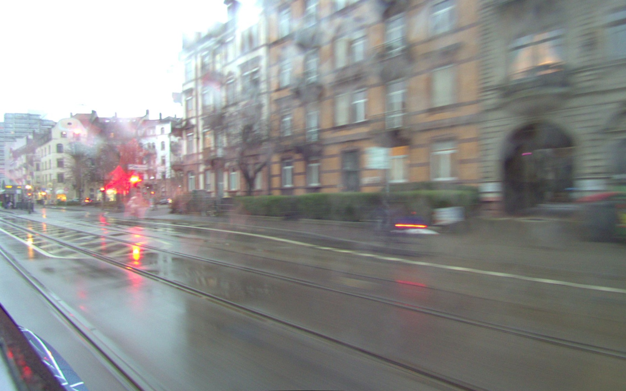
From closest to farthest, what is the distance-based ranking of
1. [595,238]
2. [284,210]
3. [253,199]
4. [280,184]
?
1. [595,238]
2. [284,210]
3. [253,199]
4. [280,184]

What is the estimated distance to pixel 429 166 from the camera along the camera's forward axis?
661 inches

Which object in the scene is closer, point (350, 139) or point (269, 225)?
point (269, 225)

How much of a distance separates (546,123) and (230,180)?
22.8 metres

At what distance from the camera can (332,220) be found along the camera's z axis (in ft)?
46.2

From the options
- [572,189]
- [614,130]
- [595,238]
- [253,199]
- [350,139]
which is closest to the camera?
[595,238]

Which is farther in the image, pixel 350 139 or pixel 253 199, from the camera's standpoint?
pixel 350 139

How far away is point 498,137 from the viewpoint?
14.6 metres

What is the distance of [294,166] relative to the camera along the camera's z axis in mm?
23290

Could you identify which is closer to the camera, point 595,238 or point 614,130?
point 595,238

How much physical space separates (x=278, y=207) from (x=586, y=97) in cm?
1369

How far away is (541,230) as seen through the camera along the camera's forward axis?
1001cm

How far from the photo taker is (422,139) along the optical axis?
55.9ft

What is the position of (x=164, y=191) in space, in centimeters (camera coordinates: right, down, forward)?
(-3461, -71, 7821)

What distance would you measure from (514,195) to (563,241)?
40.1ft

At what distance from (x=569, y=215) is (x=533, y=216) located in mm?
1296

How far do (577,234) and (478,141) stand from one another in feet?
23.7

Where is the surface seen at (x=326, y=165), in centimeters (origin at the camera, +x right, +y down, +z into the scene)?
(118, -186, 2137)

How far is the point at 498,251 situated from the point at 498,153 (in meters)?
9.14

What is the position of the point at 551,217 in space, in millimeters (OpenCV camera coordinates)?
(9379, 852, 12548)

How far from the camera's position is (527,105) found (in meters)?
13.5

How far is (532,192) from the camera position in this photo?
949 inches

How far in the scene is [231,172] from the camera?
95.4ft
